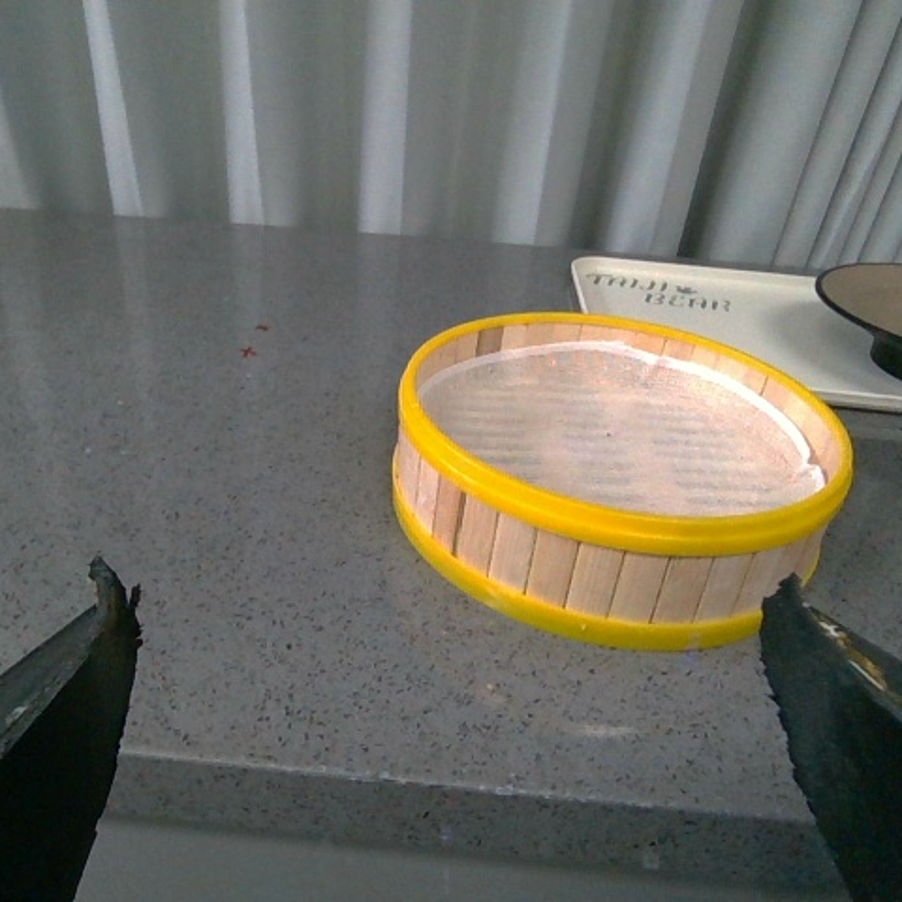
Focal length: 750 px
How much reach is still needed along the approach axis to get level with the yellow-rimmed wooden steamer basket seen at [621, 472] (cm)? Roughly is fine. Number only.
26
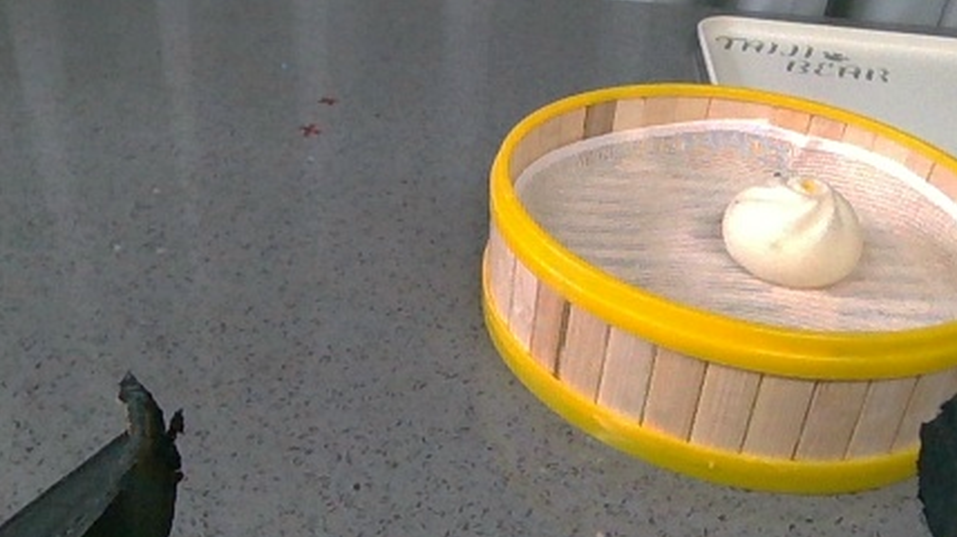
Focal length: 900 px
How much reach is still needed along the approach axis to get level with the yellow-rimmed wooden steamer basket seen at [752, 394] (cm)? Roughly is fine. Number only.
16
